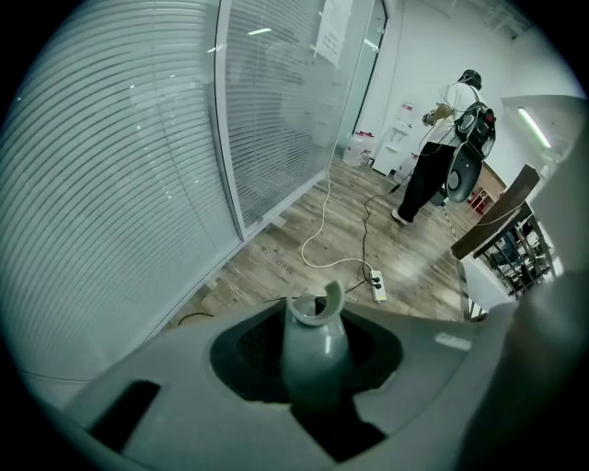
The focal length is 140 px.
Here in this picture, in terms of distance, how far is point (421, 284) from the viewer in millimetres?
888

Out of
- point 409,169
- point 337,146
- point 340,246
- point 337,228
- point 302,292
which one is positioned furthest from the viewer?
point 337,146

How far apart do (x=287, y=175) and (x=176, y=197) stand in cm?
76.6

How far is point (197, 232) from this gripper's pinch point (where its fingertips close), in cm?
66.8

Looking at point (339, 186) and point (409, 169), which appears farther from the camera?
point (409, 169)

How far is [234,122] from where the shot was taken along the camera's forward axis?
0.434 m

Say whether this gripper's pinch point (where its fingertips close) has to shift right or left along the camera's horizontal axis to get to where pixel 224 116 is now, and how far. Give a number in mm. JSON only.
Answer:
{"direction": "left", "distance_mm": 259}

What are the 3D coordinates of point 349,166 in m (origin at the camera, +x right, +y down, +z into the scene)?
(0.820, -1.063, 2.038)

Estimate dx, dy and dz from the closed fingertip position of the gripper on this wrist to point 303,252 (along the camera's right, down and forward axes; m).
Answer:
(0.028, 0.082, 0.846)

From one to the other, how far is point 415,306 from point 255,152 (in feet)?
4.736

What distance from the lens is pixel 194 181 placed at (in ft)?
1.459

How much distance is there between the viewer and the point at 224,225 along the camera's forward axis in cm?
71.6

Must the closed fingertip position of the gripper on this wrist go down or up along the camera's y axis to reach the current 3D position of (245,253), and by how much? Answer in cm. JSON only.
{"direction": "down", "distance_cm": 8.3}

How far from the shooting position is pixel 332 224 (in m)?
1.170

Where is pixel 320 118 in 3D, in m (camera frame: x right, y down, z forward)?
(0.176, -0.895, 0.894)

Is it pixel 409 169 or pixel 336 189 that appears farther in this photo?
pixel 409 169

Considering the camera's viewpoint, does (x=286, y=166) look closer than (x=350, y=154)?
Yes

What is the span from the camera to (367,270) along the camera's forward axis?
92.4 centimetres

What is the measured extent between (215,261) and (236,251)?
15.4 centimetres

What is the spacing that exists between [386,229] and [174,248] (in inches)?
62.54

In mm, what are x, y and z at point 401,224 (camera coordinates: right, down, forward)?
(1137, -89, 1322)

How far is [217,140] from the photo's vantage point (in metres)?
0.410

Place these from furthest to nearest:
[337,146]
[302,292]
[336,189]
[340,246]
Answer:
[337,146] → [336,189] → [340,246] → [302,292]

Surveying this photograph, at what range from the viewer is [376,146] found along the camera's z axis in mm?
2053

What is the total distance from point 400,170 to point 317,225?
2.077 m

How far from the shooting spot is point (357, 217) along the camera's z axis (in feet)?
4.179

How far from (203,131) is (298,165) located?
791 millimetres
